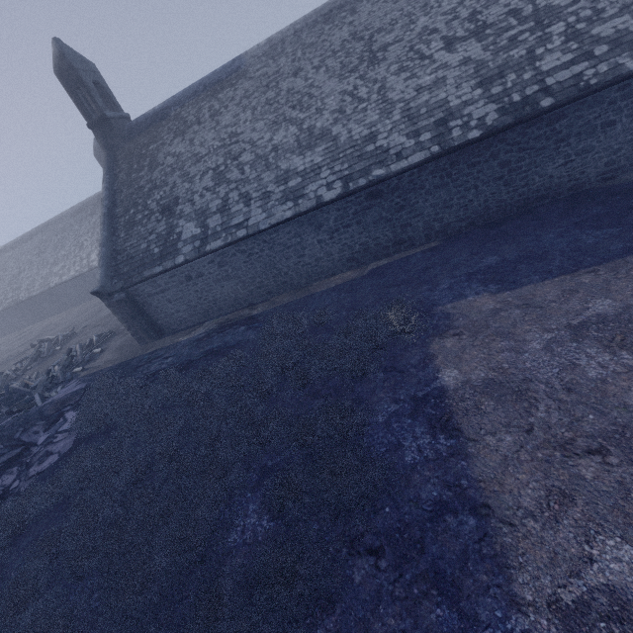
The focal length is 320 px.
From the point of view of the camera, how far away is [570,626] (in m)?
3.19

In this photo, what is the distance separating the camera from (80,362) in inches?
665

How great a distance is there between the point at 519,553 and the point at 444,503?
971 mm

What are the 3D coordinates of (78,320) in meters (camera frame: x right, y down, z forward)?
(-20.82, 0.39, 27.70)

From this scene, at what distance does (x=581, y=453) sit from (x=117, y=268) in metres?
16.7

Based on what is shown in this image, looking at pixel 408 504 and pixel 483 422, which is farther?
pixel 483 422

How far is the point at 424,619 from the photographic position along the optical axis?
144 inches

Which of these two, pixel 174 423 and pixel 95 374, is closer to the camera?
pixel 174 423

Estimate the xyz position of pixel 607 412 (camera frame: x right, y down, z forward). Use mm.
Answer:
(4282, 1418, 4652)

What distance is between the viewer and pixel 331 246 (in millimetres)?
12289

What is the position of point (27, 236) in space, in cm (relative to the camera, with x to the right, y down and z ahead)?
(-3519, -969, 3850)

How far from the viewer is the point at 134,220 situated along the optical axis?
1470 centimetres

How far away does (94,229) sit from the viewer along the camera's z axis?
33.7 m

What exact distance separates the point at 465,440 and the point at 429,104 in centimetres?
1070

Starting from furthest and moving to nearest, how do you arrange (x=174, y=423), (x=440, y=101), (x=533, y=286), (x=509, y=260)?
(x=440, y=101) → (x=509, y=260) → (x=174, y=423) → (x=533, y=286)

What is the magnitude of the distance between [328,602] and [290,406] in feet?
12.6

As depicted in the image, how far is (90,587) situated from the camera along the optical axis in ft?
17.6

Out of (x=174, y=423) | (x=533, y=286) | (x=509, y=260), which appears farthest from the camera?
(x=509, y=260)

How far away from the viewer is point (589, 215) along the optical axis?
29.7ft

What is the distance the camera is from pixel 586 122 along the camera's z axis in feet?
31.0

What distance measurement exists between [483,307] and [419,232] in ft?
16.1

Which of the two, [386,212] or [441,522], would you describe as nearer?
[441,522]

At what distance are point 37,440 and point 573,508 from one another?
1481 centimetres
